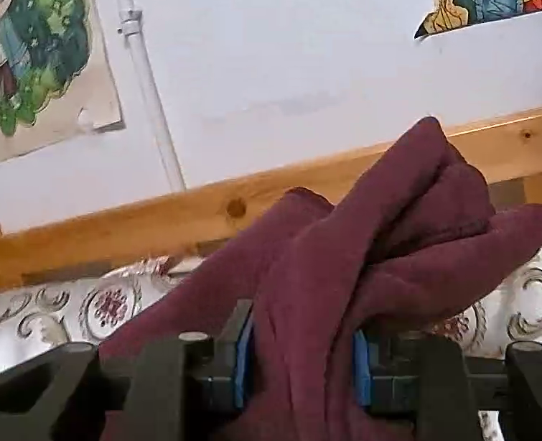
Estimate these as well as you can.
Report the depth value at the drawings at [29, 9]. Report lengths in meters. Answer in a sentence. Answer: The depth of the drawings at [29, 9] is 0.588 meters.
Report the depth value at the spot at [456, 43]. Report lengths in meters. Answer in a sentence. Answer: The depth of the spot at [456, 43] is 0.466 meters.
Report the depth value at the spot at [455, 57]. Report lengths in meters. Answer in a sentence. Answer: The depth of the spot at [455, 57] is 0.471 meters.
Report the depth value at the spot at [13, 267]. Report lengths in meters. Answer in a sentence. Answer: The depth of the spot at [13, 267] is 0.624 meters.
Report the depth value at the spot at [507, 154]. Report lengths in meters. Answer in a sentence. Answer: The depth of the spot at [507, 154] is 0.420 meters.
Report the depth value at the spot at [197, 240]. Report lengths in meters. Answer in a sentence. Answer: The depth of the spot at [197, 240] is 0.537 meters.
